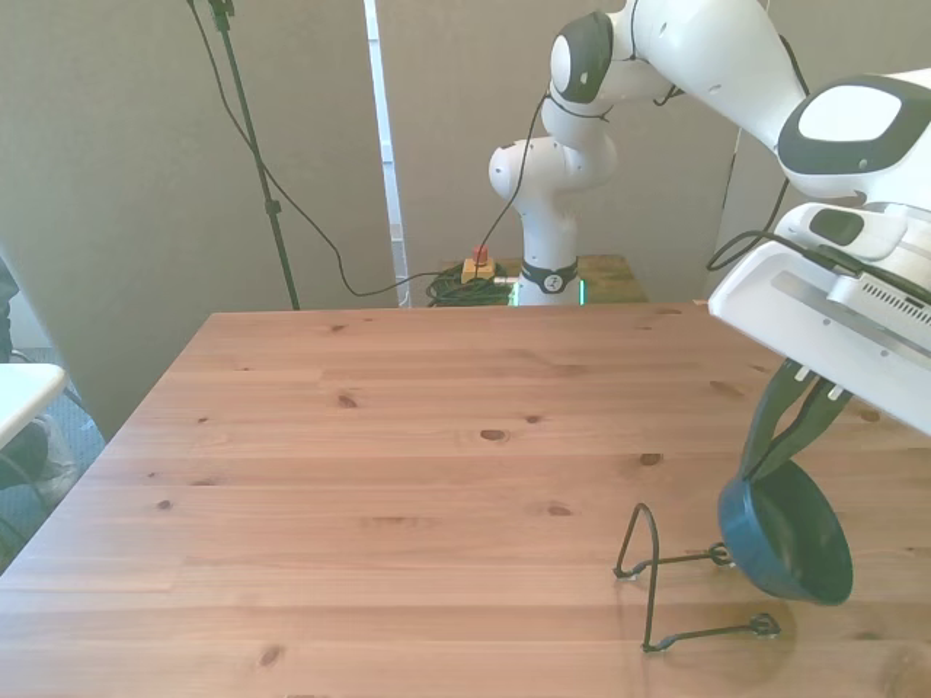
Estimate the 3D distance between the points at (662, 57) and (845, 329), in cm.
38.2
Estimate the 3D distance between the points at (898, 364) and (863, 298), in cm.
5.4
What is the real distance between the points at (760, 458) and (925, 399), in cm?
11.6
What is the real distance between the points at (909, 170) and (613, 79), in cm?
42.3
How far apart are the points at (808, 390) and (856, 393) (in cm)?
3.1
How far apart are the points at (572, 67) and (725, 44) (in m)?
0.21
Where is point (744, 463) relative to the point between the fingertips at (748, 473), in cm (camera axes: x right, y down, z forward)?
-0.8, -1.0, -1.0
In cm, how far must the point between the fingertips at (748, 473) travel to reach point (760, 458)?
1.9
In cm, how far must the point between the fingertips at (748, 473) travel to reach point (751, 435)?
3.0
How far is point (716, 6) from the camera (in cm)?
57.0
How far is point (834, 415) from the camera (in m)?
0.43
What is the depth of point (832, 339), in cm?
41.9
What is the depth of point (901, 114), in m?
0.40
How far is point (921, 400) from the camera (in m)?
0.40
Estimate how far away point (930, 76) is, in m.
0.42
